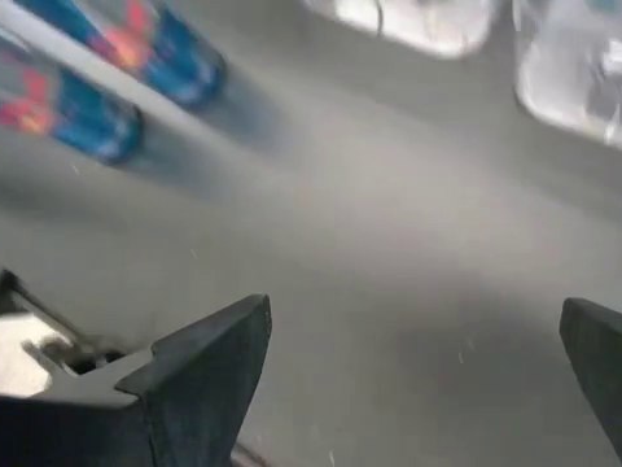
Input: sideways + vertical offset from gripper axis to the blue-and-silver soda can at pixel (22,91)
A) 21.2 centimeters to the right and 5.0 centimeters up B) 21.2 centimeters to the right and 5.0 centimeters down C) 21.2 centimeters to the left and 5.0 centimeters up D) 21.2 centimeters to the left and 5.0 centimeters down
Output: C
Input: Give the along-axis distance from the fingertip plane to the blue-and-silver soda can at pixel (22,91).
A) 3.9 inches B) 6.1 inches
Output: B
